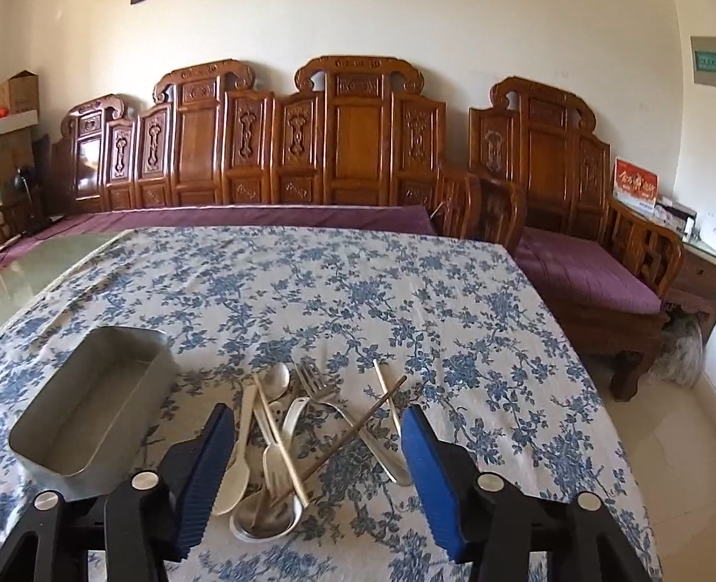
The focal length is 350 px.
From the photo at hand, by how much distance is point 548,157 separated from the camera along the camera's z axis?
4.221 ft

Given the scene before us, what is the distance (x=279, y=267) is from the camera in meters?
0.629

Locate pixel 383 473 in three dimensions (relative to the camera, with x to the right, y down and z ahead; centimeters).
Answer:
(2.6, 16.0, 28.3)

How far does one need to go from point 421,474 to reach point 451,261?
0.635 metres

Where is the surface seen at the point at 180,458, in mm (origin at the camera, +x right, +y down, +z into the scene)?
(-45, 43, 76)

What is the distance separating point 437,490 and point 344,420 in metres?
0.269

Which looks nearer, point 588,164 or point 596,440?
point 596,440

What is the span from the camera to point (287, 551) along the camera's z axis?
0.211 metres

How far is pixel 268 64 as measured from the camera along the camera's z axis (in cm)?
128.1

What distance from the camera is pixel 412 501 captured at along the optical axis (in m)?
0.258

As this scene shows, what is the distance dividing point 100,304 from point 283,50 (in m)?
1.318

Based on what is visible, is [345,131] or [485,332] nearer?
[485,332]

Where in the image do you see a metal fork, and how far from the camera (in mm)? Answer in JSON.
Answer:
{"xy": [314, 383], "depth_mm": 379}

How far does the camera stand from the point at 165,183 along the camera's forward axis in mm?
1426

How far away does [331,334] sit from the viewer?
0.461 metres

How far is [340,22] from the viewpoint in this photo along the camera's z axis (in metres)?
1.190

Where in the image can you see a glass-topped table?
[33, 264]

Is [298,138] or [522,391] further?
[298,138]

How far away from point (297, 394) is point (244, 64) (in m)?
1.479

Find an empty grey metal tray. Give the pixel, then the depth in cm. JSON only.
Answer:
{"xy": [90, 426], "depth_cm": 28.1}
